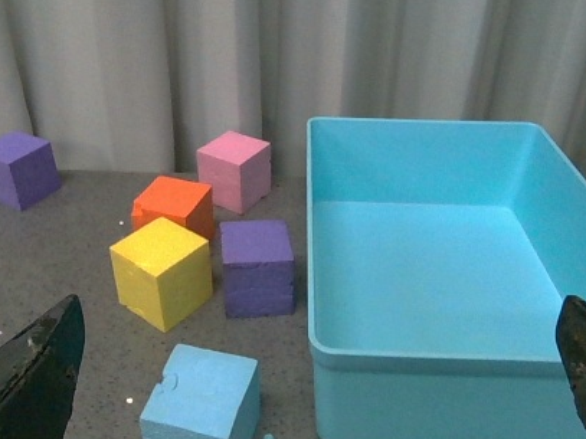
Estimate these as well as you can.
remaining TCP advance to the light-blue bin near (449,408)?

159 millimetres

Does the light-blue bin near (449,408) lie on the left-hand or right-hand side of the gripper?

Right

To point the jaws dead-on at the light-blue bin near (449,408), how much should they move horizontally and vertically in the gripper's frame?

106 millimetres right, then 226 millimetres down

